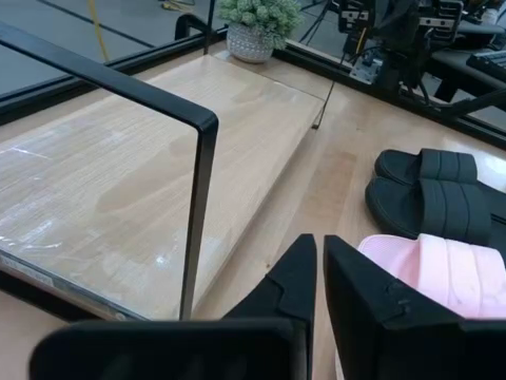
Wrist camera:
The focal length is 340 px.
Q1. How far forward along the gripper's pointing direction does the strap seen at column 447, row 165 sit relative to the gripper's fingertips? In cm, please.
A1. 30.9 cm

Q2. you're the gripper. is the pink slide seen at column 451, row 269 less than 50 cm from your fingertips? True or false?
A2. true

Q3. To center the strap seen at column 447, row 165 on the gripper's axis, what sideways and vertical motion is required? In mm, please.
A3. right 181 mm and down 55 mm

